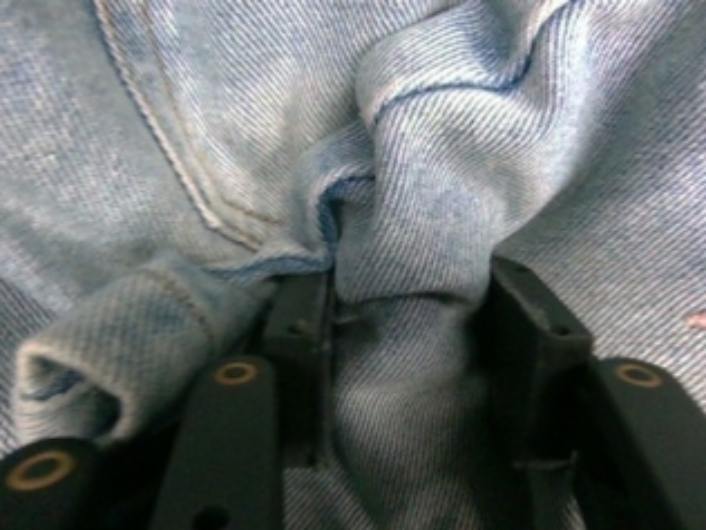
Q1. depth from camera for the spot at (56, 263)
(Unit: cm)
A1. about 9.2 centimetres

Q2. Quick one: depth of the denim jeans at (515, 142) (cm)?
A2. about 10.0 centimetres

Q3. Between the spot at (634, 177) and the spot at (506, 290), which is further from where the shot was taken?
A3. the spot at (634, 177)

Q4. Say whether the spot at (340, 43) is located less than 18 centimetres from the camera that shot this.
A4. yes

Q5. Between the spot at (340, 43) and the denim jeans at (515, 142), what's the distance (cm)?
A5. about 4.3 centimetres

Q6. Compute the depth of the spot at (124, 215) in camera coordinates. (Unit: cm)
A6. about 9.6 centimetres

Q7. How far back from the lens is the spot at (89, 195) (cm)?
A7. about 9.5 centimetres

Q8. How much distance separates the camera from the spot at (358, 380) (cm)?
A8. about 8.7 centimetres

